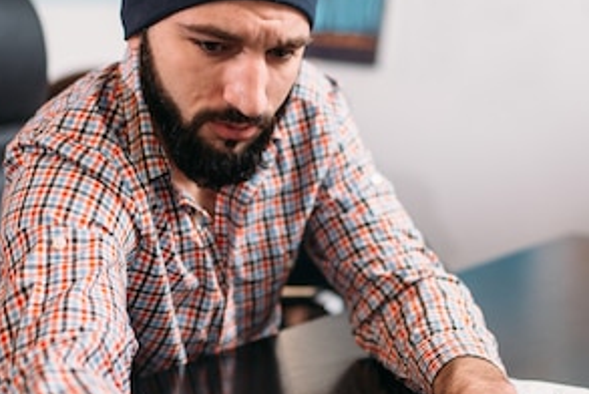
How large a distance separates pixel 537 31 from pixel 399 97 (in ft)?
1.51

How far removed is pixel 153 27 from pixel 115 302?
1.21ft

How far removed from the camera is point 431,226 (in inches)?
130

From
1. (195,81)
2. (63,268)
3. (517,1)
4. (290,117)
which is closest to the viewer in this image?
(63,268)

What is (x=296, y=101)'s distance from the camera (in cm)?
151

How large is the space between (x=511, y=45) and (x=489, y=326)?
1794 millimetres

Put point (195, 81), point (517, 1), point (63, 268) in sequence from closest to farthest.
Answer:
point (63, 268), point (195, 81), point (517, 1)

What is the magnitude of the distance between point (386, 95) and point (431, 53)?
7.2 inches

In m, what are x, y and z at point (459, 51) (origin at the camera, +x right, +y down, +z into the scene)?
(0.44, -0.39, 3.19)

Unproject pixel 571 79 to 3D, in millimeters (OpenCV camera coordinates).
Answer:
(698, -295, 2982)

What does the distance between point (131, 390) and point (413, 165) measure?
229 cm

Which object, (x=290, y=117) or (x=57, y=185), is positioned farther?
(x=290, y=117)

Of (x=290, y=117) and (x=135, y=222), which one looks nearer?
(x=135, y=222)

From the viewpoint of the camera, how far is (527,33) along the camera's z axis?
3051 millimetres

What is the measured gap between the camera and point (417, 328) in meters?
1.20

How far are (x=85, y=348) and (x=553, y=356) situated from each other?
0.58 m

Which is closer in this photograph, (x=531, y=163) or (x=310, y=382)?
(x=310, y=382)

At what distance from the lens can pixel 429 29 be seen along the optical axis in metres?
3.24

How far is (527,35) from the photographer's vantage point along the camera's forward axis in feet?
10.0

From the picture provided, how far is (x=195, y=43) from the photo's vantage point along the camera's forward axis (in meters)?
1.24

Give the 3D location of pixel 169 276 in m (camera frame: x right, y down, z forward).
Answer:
(-0.15, 0.09, 1.37)

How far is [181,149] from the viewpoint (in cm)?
129

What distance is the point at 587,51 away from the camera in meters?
2.95
